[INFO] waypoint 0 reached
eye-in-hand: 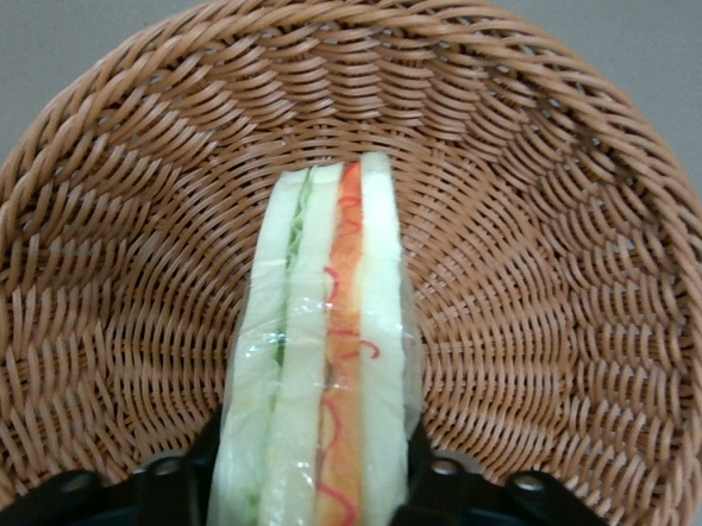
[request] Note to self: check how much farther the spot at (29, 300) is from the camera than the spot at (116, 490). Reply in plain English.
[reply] It's 7.2 centimetres farther away.
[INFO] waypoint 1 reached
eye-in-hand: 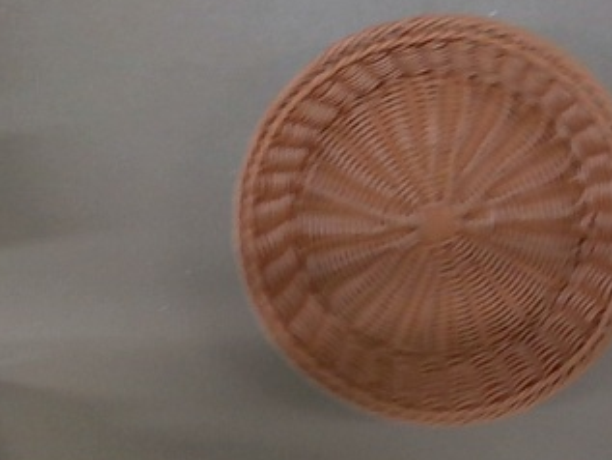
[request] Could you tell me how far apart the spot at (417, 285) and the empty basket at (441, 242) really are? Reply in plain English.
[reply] Straight line: 3.8 centimetres.
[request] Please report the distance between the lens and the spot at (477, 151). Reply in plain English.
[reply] Depth: 54.5 centimetres.
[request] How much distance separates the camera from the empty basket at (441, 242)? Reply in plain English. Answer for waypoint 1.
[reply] 56.2 centimetres or so.
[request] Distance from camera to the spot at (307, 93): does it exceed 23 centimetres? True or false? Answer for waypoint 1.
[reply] true
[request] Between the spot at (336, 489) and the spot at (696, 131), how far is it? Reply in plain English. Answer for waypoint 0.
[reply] roughly 23.7 centimetres
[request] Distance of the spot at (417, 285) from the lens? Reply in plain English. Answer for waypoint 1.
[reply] The spot at (417, 285) sits about 57.2 centimetres away.
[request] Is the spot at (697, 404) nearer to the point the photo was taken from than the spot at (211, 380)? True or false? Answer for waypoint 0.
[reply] true
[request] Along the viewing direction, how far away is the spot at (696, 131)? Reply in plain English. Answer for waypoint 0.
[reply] I'd estimate 22.3 centimetres.
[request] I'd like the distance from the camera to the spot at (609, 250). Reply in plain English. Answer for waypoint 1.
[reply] About 52.0 centimetres.
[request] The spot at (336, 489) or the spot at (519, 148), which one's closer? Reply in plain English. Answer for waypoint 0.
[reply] The spot at (336, 489), I think.
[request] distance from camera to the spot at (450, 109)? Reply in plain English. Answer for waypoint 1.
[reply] Close to 54.3 centimetres.
